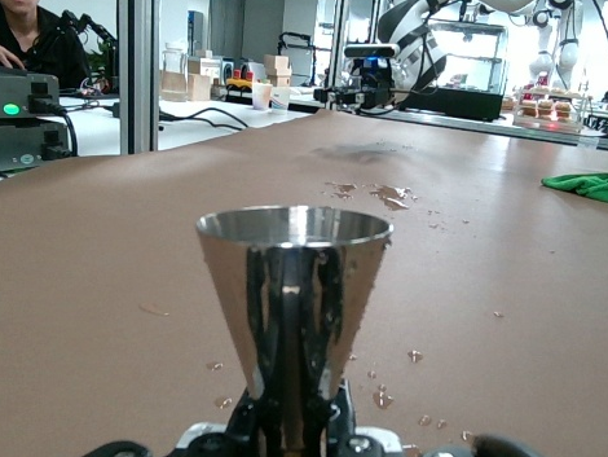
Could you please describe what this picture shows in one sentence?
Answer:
A gripper holds a shiny metal cup over a brown table surface with drops of liquid on it, with robot arms and other equipment in the background.
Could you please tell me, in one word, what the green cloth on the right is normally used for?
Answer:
Cleaning
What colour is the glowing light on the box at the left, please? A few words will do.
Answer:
Bright green
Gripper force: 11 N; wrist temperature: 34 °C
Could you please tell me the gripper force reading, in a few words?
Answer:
11 N
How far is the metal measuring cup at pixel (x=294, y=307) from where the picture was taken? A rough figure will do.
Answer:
11 centimetres or so.
